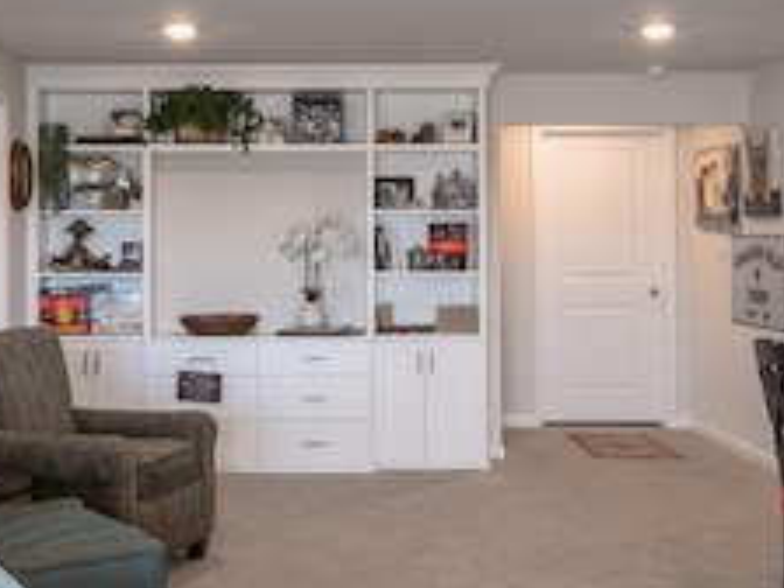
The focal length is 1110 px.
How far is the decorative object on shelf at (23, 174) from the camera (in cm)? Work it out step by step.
Edges: (21, 139), (21, 211)
Physical span ≈ 37.8 cm
Apparent span = 211 - 139 = 72 px
Depth = focal length · physical span / apparent span = 1110 · 37.8 / 72 = 582.8 cm
